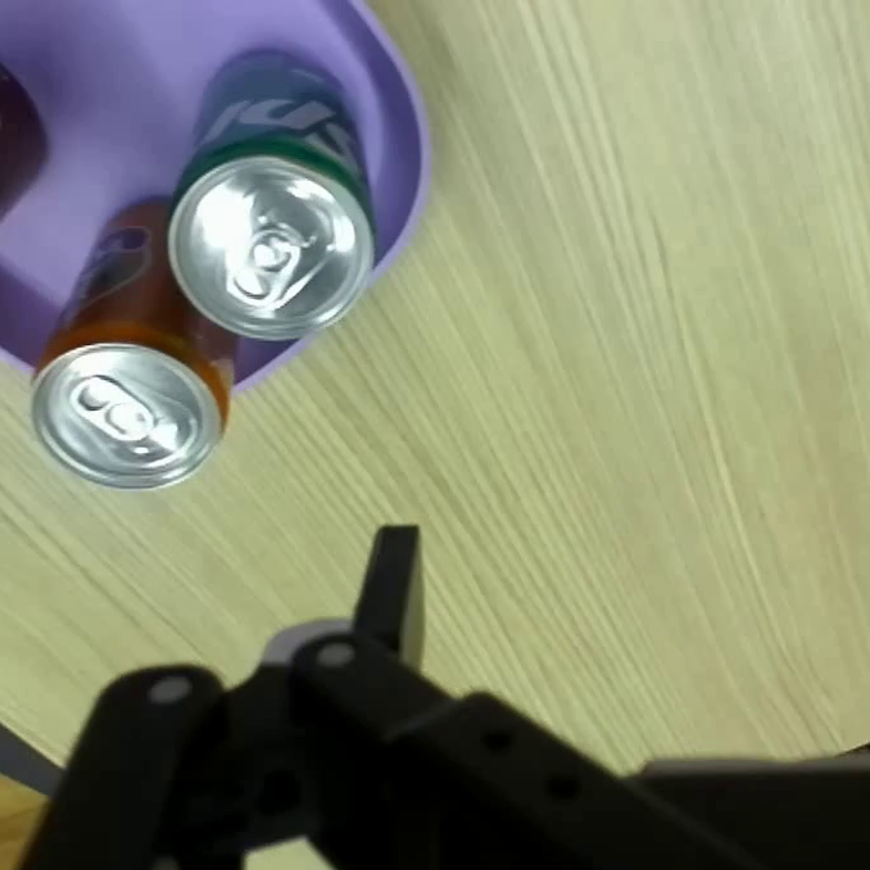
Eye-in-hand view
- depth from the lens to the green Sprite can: 25.2 centimeters.
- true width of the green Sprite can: 5.1 centimeters.
